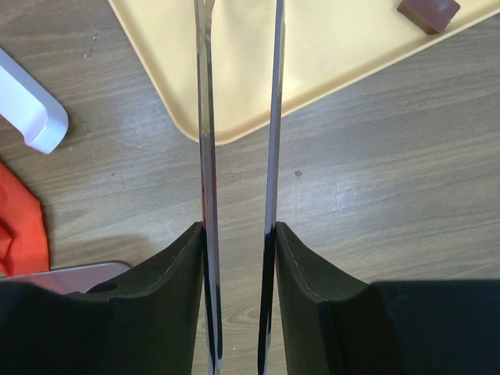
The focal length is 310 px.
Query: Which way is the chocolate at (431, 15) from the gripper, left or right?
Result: right
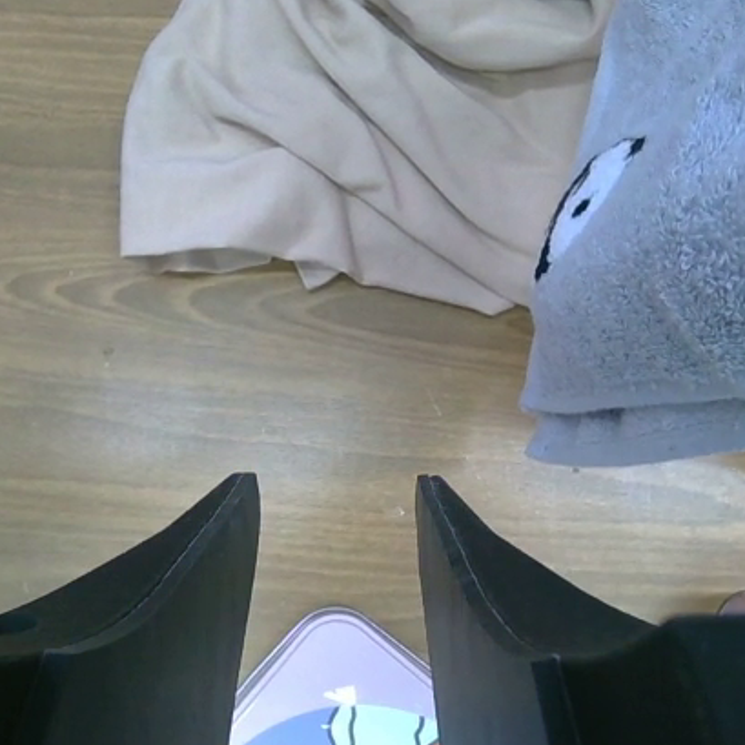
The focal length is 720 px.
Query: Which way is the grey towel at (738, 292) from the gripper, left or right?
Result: right
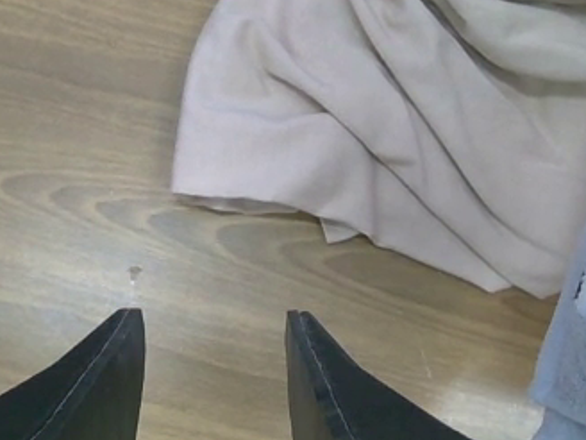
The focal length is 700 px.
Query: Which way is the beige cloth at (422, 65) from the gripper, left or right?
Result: right
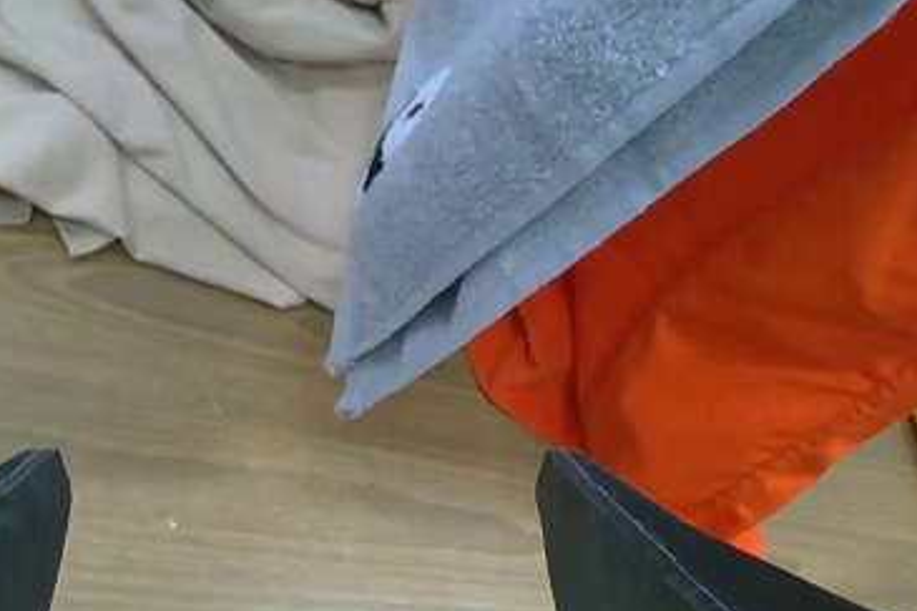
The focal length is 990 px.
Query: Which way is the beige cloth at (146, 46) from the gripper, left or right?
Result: left
